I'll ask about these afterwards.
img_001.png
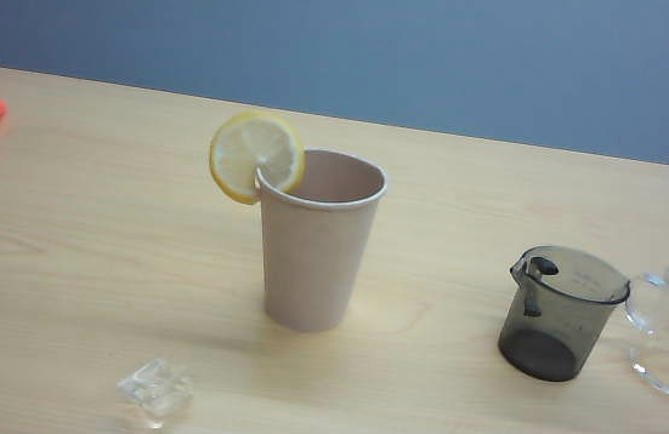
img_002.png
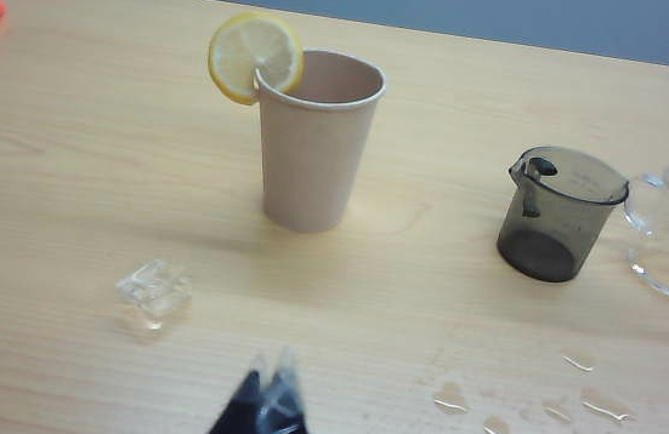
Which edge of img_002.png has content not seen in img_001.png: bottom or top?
bottom

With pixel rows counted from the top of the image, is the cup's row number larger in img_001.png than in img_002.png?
yes

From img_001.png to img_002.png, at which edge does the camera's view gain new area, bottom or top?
bottom

